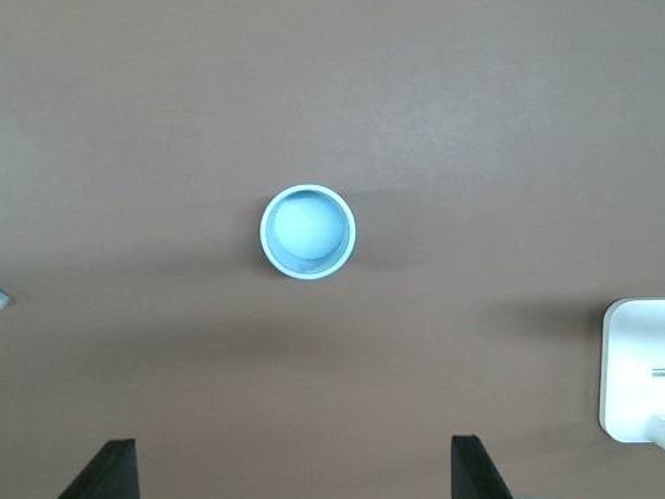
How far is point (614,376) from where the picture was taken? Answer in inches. Depth: 23.7 in.
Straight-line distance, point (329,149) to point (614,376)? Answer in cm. Around 40.9 cm.
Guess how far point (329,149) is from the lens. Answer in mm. Approximately 587 mm.
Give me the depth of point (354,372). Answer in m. 0.620 m from the camera.
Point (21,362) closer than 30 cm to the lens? no
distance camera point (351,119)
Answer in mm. That's 583 mm.
